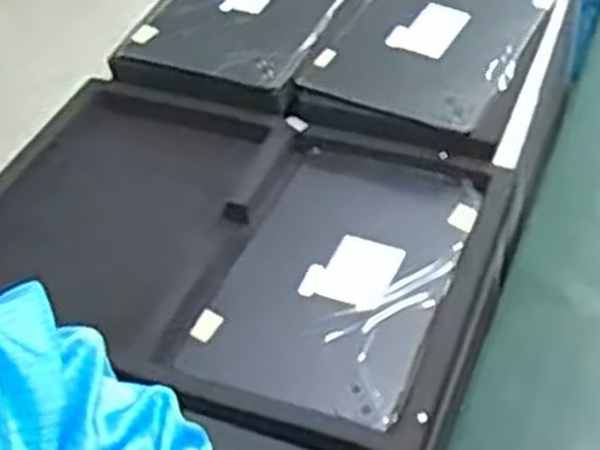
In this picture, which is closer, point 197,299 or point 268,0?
point 197,299

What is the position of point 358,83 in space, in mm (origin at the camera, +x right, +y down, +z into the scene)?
(53, -127, 806)

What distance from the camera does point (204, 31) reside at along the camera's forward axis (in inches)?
33.51

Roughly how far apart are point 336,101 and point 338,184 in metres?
0.076

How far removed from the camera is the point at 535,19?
0.855 metres

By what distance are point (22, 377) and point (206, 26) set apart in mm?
542

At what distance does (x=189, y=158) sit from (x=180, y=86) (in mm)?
69

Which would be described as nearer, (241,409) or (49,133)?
(241,409)

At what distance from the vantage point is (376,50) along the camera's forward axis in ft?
2.730

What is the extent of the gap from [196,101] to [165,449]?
1.491 ft

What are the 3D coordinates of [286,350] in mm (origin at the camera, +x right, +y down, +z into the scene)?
(-9, 91, 670)

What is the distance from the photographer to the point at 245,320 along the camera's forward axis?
69.0cm

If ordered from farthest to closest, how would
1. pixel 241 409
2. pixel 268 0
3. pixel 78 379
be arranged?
pixel 268 0 → pixel 241 409 → pixel 78 379

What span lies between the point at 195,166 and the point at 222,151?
0.028 meters

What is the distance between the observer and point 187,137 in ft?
2.686

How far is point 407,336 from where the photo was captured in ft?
2.193

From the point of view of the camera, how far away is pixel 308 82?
0.806m

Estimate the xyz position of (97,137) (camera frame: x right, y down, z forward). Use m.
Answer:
(-0.180, -0.078, 0.814)

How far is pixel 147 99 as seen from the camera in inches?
32.50

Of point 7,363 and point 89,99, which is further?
point 89,99

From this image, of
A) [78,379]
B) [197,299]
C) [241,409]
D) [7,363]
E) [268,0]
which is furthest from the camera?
[268,0]

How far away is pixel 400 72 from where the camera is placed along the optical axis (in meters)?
0.810

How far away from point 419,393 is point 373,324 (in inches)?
2.76
